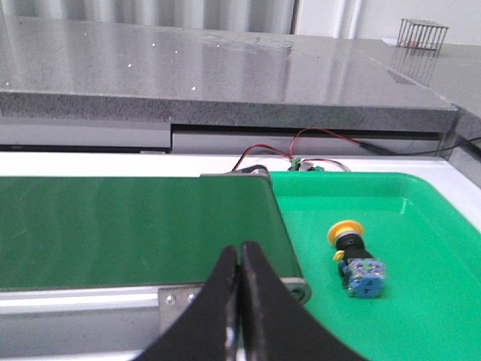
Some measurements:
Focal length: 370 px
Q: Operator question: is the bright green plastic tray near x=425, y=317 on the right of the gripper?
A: Yes.
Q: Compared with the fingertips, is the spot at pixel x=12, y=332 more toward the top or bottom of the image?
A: Bottom.
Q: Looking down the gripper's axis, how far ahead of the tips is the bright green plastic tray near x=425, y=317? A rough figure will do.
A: 0.17 meters.
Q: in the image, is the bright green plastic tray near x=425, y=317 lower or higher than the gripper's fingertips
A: Lower.
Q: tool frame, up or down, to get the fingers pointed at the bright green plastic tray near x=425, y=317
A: Down.
